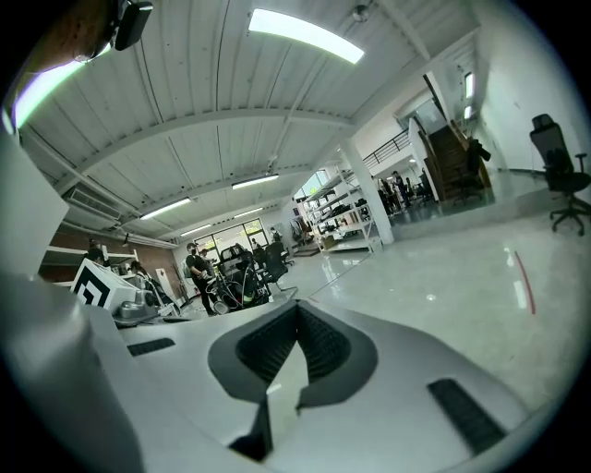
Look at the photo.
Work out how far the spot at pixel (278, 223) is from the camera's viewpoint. 198.9in
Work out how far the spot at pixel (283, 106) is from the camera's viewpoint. 66.4in
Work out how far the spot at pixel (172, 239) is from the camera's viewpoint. 167.4in
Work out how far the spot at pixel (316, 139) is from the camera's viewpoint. 114.9in
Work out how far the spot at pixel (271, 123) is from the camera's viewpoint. 77.5in
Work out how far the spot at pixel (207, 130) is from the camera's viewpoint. 61.5in
